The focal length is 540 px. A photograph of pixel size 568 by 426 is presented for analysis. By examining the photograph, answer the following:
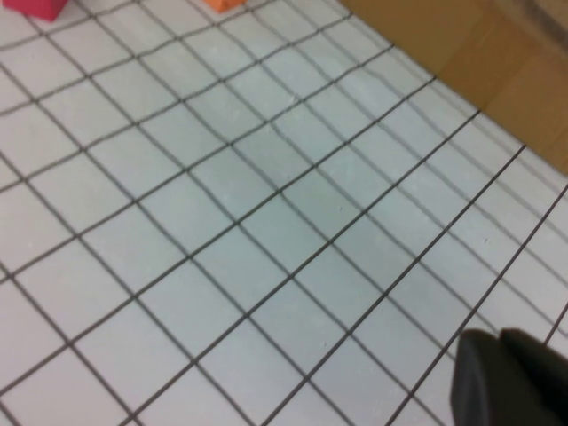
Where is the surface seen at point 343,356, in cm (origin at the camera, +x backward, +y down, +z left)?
(-30.5, 7.4, -3.5)

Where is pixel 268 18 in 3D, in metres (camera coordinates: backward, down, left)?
(-0.445, -0.170, 0.011)

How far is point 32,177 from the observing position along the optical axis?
0.309 metres

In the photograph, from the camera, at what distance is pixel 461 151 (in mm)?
426

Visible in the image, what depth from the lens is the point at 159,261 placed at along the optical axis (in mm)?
303

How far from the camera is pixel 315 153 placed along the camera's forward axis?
381mm

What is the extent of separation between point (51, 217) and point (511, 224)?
0.312m

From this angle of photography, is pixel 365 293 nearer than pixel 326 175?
Yes

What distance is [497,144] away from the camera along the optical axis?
0.443 meters

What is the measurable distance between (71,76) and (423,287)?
26.7cm

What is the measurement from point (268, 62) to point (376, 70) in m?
0.095

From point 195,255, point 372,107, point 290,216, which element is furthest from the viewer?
point 372,107

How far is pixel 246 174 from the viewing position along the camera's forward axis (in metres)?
0.353

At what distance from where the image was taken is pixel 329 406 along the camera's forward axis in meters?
0.288

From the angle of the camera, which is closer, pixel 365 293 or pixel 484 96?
pixel 365 293

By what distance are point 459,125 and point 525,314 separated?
0.538 ft

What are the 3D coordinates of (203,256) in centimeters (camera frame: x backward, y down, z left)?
(-31.3, 1.9, 4.6)

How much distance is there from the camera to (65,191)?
1.018 ft

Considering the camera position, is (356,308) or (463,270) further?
(463,270)

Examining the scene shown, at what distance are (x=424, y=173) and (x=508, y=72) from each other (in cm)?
10.8

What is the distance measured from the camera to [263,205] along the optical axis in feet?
1.129

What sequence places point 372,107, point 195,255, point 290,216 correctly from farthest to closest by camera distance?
1. point 372,107
2. point 290,216
3. point 195,255

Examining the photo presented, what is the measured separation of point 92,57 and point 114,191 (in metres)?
0.111
